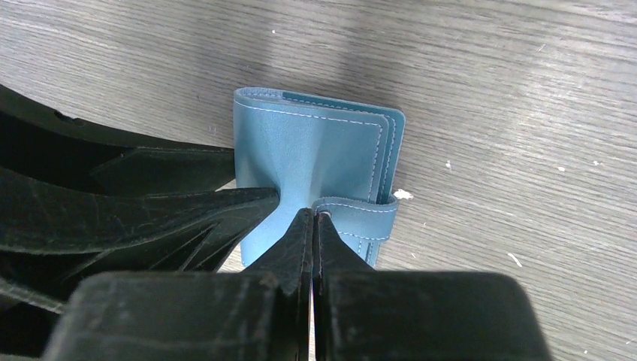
**Question:** Straight-line distance, the surface at column 294, row 245 to the surface at column 572, row 97? Roughly is fine. Don't use digits.
**Answer:** twelve centimetres

**Question:** Based on this photo, what's the distance between the surface at column 142, row 13 and the surface at column 57, row 310? Roughly is fine. Don't use digits.
**Answer:** fourteen centimetres

**Question:** How far away from the viewer does the surface at column 294, row 245 sit? Roughly is fine. Don't use digits.
**Answer:** ten centimetres

**Question:** More than 27 centimetres between the camera and the surface at column 572, row 97? (yes/no)
**Answer:** no

**Question:** From the camera, how far is the surface at column 142, row 13? Roughly is fine. Don't use digits.
**Answer:** sixteen centimetres

**Question:** What distance is the surface at column 152, row 42 from the camera at? Roughly is fine. Don't use digits.
**Answer:** sixteen centimetres

**Question:** Tell me how far into the scene the surface at column 71, row 156 sits, measured from the camera. Roughly is fine. Don't use digits.
**Answer:** eleven centimetres

**Question:** Quick one: the surface at column 576, row 250 or the surface at column 57, row 310, which is farther out from the camera?
**Answer:** the surface at column 576, row 250

